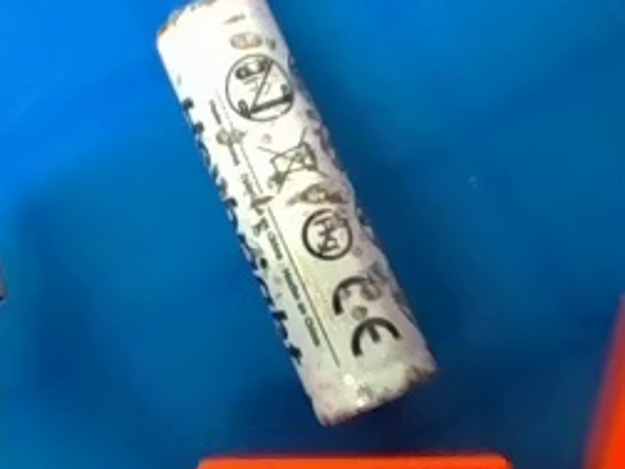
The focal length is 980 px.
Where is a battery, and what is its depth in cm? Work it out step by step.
Pixel: (293, 239)
Edge pixels: (235, 227), (346, 176)
Size in pixels = √((346 - 235)² + (227 - 176)²) = 122 px
Actual size ≈ 1.4 cm
Depth = focal length × actual size / size in pixels = 980 × 1.4 / 122 = 11.2 cm
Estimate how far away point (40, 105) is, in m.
0.133
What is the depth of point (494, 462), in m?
0.102
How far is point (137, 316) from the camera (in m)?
0.126
